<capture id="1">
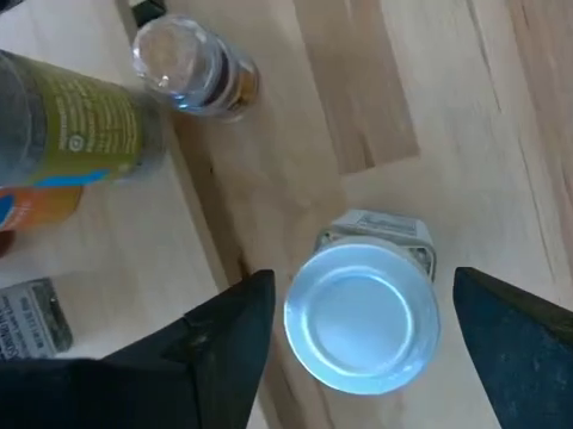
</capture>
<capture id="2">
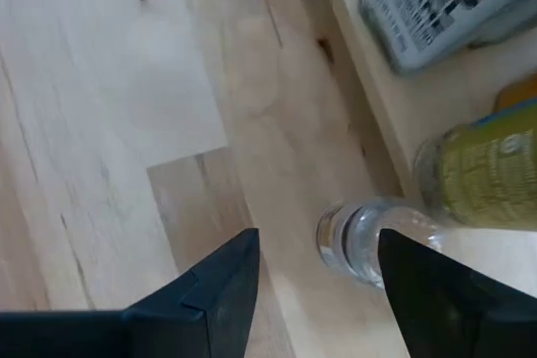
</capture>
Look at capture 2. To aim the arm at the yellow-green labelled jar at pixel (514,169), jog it 54 millimetres right and 27 millimetres up.
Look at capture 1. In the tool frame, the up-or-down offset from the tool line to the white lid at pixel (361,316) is 7 millimetres down.
